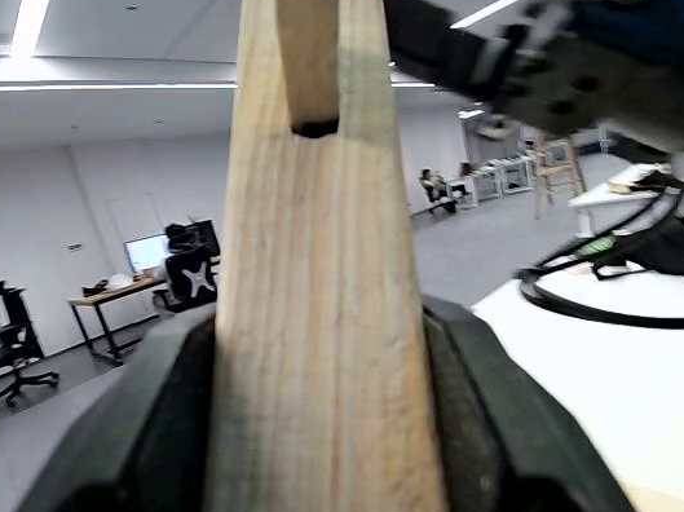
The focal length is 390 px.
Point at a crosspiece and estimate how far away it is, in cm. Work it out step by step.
Position in the image: (304, 27)
Opposite edges: (281, 49), (336, 49)
Apparent size = 336 − 281 = 55 px
Actual size ≈ 1.2 cm
Distance from the camera = focal length × actual size / apparent size = 390 × 1.2 / 55 = 8.5 cm
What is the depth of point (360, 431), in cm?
6.7
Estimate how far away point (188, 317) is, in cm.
8.1
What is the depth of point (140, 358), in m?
0.067
